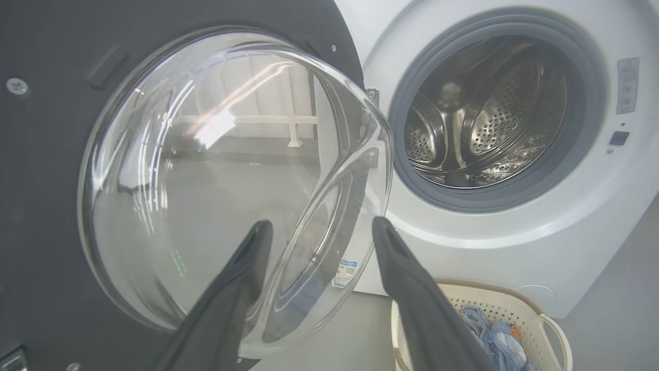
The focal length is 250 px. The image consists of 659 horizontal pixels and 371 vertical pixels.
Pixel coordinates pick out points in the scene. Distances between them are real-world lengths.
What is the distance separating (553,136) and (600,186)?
0.12m

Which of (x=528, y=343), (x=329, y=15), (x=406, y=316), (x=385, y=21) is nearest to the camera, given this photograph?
(x=406, y=316)

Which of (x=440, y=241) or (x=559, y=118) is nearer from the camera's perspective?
(x=559, y=118)

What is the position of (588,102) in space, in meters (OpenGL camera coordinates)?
(0.374, 0.109, -0.348)

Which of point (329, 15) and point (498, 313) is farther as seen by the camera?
point (498, 313)

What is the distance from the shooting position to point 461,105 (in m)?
0.67

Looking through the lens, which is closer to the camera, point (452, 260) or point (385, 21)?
point (385, 21)

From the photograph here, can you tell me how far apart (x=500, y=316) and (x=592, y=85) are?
1.480 ft

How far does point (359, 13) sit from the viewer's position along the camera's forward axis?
0.34 meters

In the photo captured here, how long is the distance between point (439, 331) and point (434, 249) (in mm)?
512

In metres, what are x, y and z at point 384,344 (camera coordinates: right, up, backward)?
(0.122, -0.362, -0.546)

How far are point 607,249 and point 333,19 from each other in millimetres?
613

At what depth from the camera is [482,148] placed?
70.8cm

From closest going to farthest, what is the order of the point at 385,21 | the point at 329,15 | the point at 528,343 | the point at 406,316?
the point at 406,316 < the point at 329,15 < the point at 385,21 < the point at 528,343

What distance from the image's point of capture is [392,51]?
37.1 cm

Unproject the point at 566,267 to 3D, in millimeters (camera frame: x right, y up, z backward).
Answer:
(466, -175, -478)

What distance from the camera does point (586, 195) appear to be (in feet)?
1.36

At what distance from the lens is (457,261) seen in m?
0.53

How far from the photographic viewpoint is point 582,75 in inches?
13.10

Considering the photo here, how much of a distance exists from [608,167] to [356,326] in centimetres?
56.3

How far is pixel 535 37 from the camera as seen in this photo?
324 millimetres

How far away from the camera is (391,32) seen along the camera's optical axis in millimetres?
357

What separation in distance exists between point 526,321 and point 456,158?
1.382 ft
